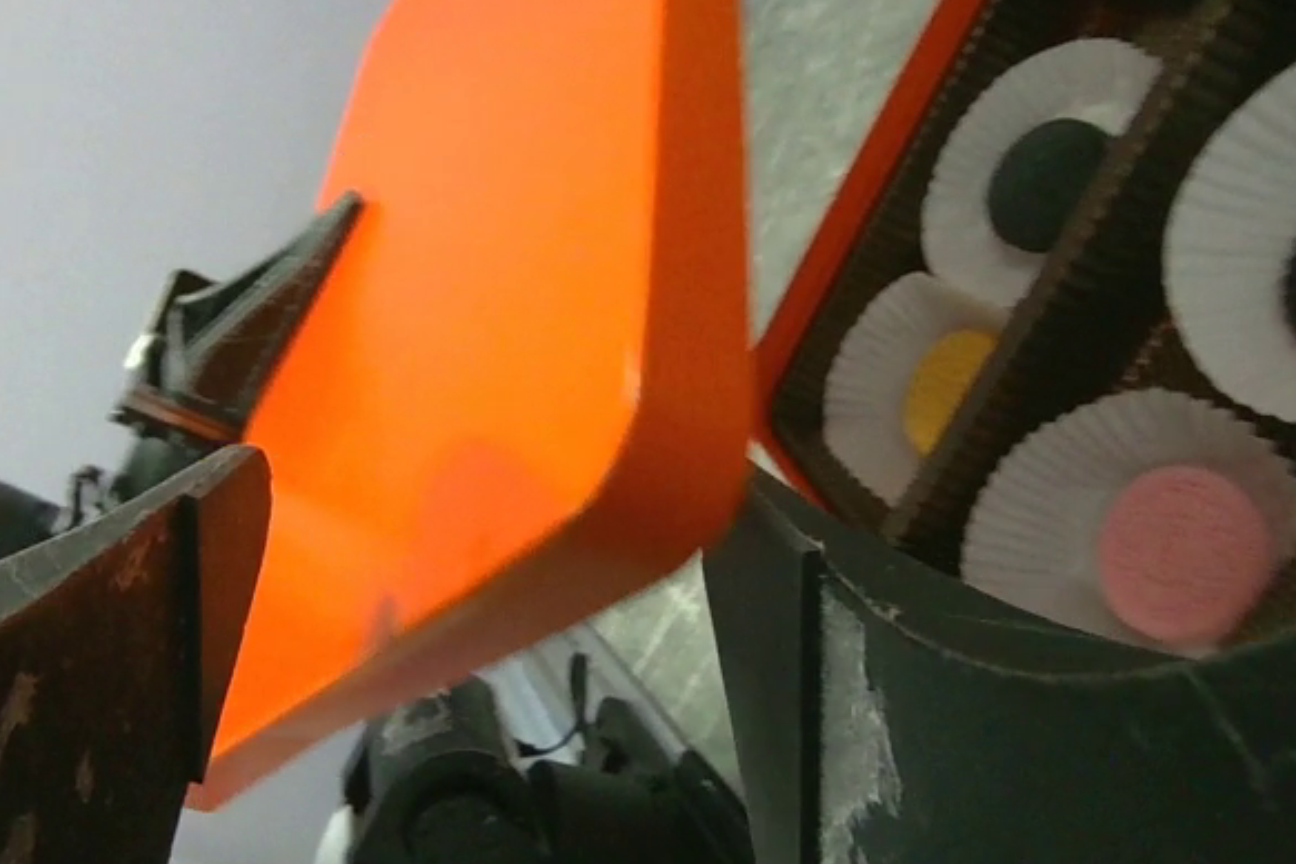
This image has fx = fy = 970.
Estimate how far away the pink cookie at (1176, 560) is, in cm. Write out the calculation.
Physical span ≈ 4.4 cm
Endpoints: (1128, 626), (1233, 485)
Span in the image = √((1233 - 1128)² + (626 - 485)²) = 176 px
Distance = focal length × physical span / span in the image = 970 × 4.4 / 176 = 24.2 cm
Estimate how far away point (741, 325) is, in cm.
11.3
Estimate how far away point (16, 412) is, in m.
0.63
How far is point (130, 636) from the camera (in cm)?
10.0
